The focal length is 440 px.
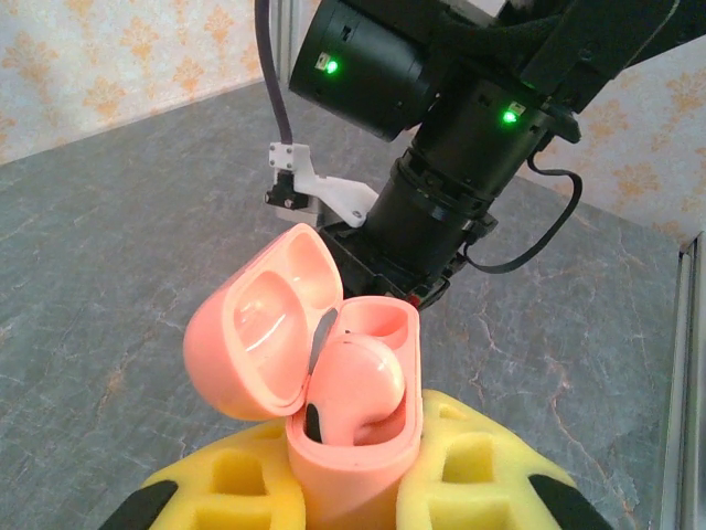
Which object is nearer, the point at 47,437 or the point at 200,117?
the point at 47,437

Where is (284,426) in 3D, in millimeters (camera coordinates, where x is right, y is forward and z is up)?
(-11, 78, -29)

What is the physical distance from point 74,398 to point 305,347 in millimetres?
303

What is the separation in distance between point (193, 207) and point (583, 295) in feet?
1.42

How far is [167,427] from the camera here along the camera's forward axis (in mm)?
296

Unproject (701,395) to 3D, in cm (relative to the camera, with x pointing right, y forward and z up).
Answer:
(30.8, 37.5, -11.3)

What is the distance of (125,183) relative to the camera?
501 millimetres

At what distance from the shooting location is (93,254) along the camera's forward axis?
0.41 m

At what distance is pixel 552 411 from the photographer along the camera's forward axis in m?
0.34

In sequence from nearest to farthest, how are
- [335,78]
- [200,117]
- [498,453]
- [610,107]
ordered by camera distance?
[498,453] < [335,78] < [610,107] < [200,117]

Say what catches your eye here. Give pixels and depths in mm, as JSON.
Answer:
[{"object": "open pinkish-red charging case", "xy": [351, 446], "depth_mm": 66}, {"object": "lid", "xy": [258, 319], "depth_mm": 72}]

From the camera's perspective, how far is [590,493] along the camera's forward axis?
0.30m

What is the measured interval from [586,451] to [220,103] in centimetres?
66.8

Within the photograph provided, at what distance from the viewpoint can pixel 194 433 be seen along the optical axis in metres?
0.30

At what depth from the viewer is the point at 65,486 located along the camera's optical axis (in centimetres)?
26.2

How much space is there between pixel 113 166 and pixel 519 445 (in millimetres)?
572

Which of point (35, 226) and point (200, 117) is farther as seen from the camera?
point (200, 117)

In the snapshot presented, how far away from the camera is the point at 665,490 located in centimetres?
31.0
